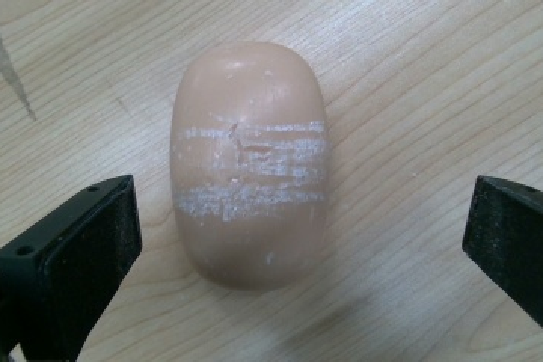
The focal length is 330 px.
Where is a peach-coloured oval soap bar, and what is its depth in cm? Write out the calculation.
Pixel: (249, 145)
Endpoints: (249, 42), (249, 288)
Size in pixels = 288 - 42 = 246 px
Physical size ~ 8.6 cm
Distance from the camera = focal length * physical size / size in pixels = 330 * 8.6 / 246 = 11.5 cm
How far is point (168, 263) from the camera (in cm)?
14.0
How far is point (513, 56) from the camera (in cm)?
13.0
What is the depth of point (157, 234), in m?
0.139
